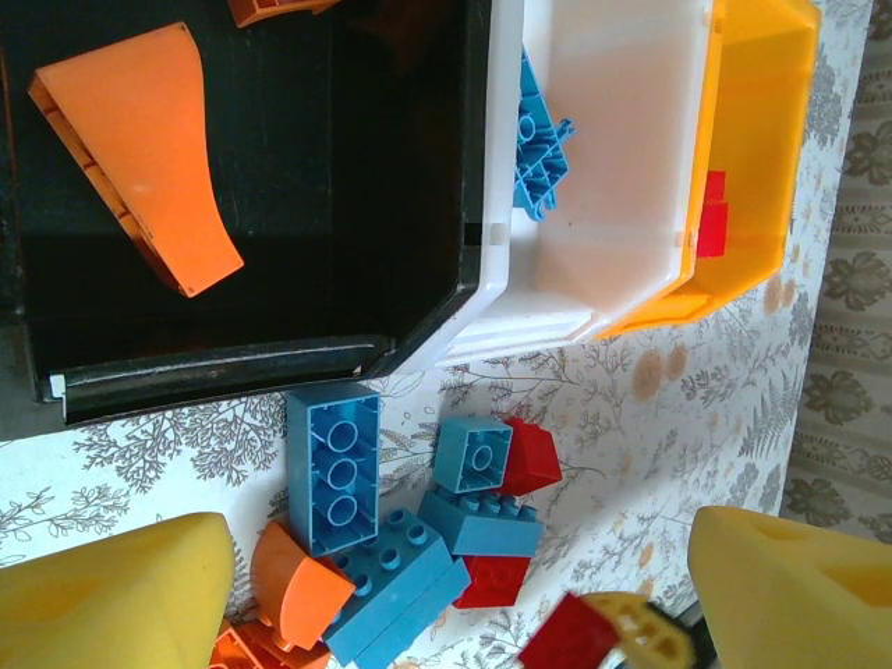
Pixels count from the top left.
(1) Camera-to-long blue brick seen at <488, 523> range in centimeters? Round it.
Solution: 26 centimeters.
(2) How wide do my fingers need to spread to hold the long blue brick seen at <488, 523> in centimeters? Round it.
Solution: 3 centimeters.
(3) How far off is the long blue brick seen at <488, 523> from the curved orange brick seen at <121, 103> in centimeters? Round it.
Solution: 22 centimeters.
